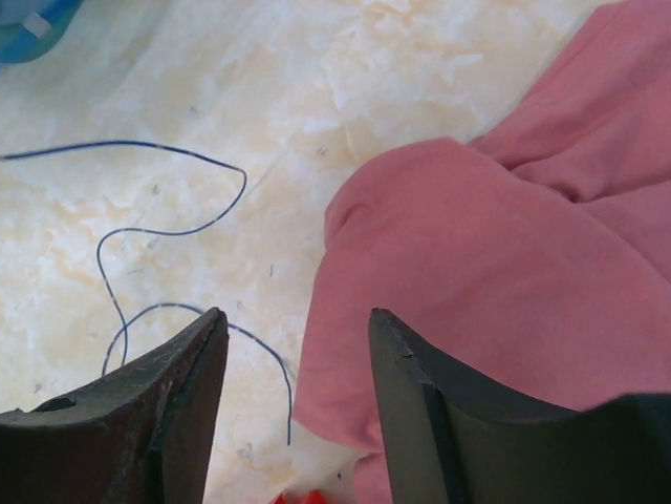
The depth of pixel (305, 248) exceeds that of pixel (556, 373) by 3.5 inches.
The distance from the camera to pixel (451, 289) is 8.3 inches.
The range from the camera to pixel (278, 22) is 12.1 inches.
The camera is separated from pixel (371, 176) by 9.3 inches.
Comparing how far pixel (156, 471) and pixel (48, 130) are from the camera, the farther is pixel (48, 130).
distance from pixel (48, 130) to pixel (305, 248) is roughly 9.1 inches
